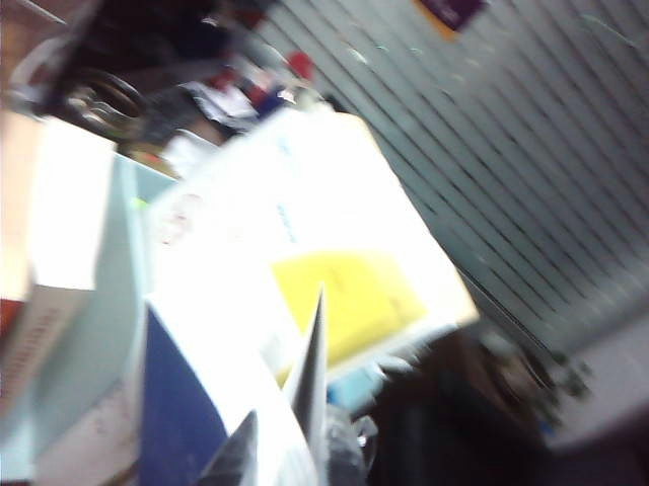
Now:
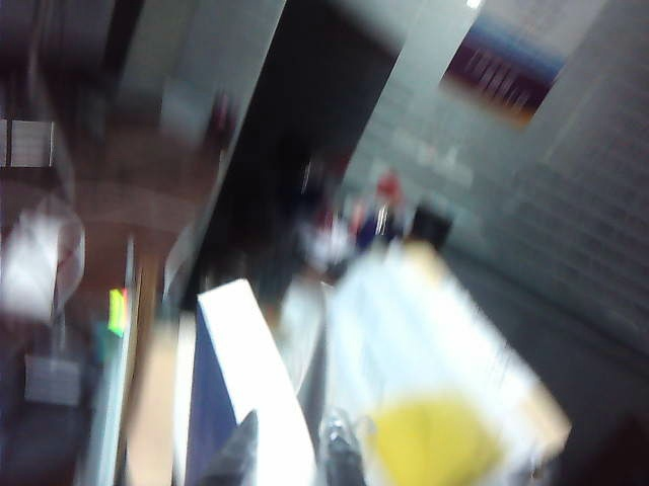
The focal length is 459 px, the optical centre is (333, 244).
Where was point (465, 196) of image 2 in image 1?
[368, 103]
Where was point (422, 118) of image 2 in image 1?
[344, 4]
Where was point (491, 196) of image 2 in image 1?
[391, 109]
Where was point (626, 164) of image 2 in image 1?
[515, 107]
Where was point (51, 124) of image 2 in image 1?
out of view
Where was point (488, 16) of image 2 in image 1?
out of view
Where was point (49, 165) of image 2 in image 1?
out of view
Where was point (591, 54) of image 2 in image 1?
out of view
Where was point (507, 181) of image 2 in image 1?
[410, 97]
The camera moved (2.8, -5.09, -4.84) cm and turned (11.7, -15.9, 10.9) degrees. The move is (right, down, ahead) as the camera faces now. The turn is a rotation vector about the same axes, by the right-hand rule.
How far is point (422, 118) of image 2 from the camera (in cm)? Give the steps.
Match in image 1: (344, 4)
Lens distortion: small
Corrected for the turn = (344, 4) rotated by (-11.7, 15.9, -10.9) degrees = (433, 98)
Parallax in y = 98 − 118 = -20 px
Pixels from centre = 98 − 244 = -146 px
Depth = (focal length × move down − pixels from centre × move ahead) / parallax = (459 × (-5.09) − (-146) × (-4.84)) / (-20) = (-2336.31 − 706.64) / (-20) = -3042.95 / (-20) = 152.1 cm
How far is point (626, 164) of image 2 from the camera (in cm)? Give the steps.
Match in image 1: (515, 107)
Lens distortion: small
Corrected for the turn = (515, 107) rotated by (-11.7, 15.9, -10.9) degrees = (645, 144)
Parallax in y = 144 − 164 = -20 px
Pixels from centre = 144 − 244 = -100 px
Depth = (focal length × move down − pixels from centre × move ahead) / parallax = (459 × (-5.09) − (-100) × (-4.84)) / (-20) = (-2336.31 − 484) / (-20) = -2820.31 / (-20) = 141.0 cm
